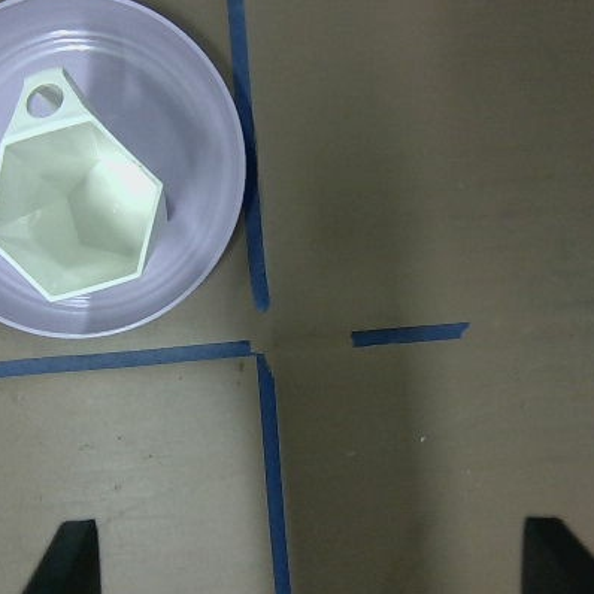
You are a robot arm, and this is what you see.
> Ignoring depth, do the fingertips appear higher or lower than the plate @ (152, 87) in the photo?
lower
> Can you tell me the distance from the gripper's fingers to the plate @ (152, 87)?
12.4 inches
